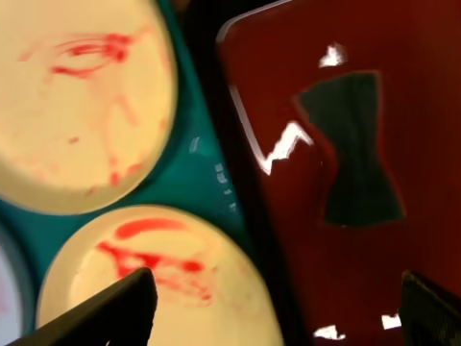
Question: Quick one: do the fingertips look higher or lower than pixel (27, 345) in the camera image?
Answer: higher

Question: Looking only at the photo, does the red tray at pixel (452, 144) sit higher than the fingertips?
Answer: yes

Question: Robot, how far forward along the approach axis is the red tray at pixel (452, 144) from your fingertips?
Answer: ~4.5 inches

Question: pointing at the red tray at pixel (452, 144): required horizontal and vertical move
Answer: 4.4 inches to the right / 0.2 inches up

